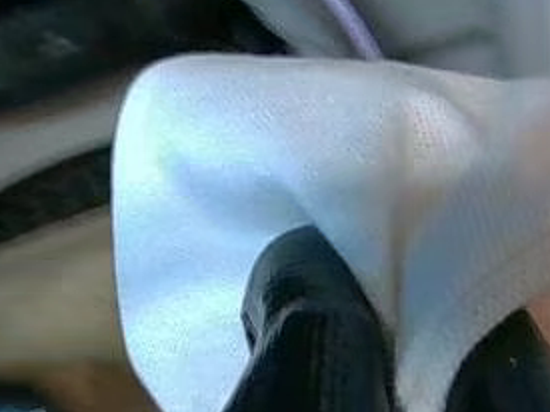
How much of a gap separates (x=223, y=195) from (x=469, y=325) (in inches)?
2.03

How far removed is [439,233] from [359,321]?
0.013m

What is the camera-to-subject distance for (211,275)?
0.115m

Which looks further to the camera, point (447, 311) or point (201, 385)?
point (201, 385)

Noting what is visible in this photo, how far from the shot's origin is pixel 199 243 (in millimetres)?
117

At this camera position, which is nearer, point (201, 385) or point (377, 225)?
point (377, 225)

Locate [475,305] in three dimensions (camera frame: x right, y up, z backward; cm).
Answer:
(1.7, -0.8, -6.8)

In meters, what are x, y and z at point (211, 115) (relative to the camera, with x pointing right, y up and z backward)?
(-0.009, 0.013, -0.114)

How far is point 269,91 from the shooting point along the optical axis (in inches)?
4.35

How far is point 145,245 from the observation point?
0.129 meters

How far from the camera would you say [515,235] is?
0.073 meters

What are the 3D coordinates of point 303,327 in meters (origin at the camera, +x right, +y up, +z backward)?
(0.002, -0.010, -0.069)

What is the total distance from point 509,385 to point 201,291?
0.200ft

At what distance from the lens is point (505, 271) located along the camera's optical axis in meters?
0.070

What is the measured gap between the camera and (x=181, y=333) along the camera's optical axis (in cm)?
12.1

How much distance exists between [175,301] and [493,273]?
0.063 m

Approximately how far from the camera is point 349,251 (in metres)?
0.082

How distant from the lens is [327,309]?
7.0 centimetres

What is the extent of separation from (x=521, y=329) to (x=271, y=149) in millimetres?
45
